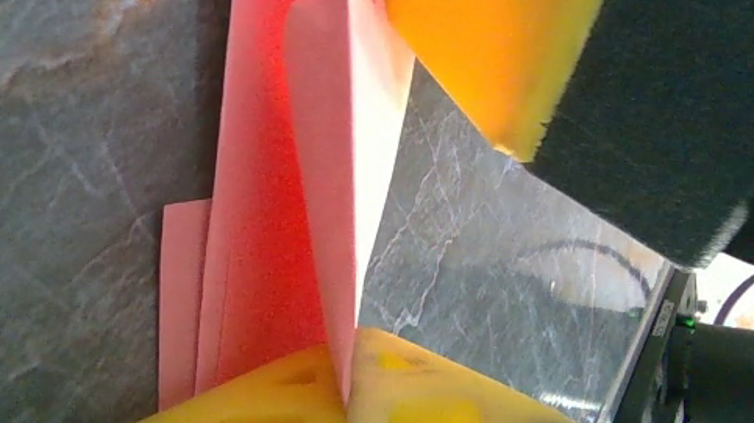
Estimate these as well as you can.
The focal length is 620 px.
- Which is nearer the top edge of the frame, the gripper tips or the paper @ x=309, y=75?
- The paper @ x=309, y=75.
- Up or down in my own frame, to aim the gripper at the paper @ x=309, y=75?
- Up.
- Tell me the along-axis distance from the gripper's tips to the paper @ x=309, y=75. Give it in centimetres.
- 1.2 cm.
